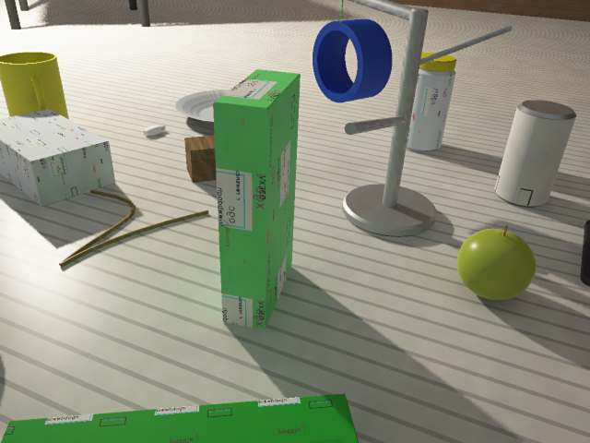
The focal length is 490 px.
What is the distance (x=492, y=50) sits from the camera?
151.2 centimetres

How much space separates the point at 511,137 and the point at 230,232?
413mm

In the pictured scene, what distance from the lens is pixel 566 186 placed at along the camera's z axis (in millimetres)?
690

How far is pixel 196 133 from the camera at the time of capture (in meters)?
0.81

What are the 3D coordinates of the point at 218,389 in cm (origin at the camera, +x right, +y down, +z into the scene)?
(-5.7, 12.4, 36.4)

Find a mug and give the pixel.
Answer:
(32,83)

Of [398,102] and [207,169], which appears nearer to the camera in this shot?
[398,102]

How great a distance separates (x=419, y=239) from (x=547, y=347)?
0.18 m

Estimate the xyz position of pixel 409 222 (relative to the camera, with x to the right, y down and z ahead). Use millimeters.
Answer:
(130, 2, 558)

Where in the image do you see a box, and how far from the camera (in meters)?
(53, 157), 0.570 meters

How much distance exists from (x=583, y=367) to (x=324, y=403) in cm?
23.2

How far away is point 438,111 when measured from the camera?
0.74 meters

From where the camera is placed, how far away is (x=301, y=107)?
95.0 cm

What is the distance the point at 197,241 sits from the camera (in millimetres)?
534

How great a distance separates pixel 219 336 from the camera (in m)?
0.41

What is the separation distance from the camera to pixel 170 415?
295mm

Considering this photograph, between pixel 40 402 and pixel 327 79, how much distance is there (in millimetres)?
486

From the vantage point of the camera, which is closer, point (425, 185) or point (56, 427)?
point (56, 427)

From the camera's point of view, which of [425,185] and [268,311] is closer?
[268,311]
